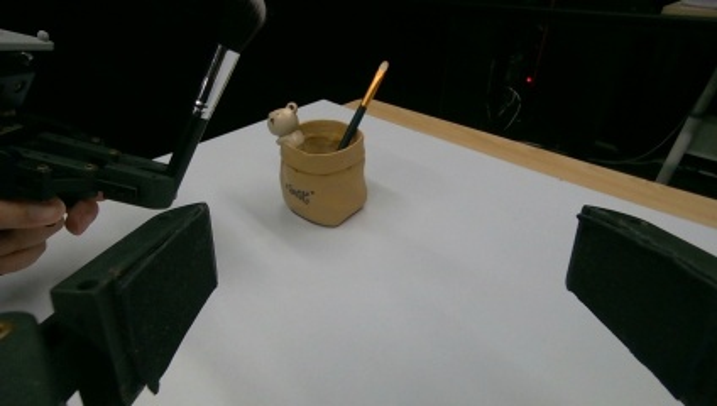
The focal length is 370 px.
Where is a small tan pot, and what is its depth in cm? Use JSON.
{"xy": [322, 180], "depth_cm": 31.5}
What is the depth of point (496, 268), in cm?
28.9
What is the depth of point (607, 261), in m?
0.080
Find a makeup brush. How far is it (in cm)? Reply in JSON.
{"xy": [352, 127], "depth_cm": 32.9}
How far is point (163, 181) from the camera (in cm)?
23.7
